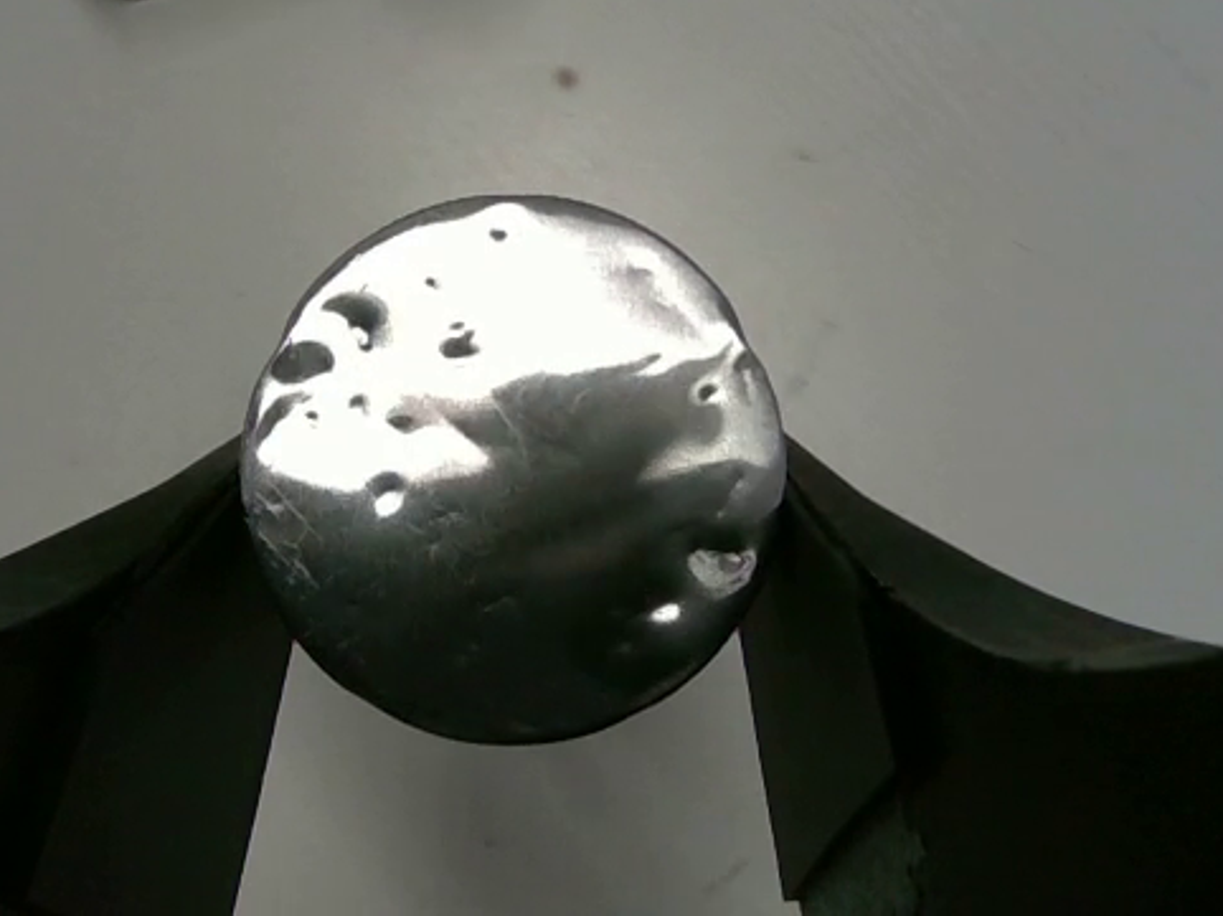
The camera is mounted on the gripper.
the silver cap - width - 5.5 cm
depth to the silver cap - 10.1 cm
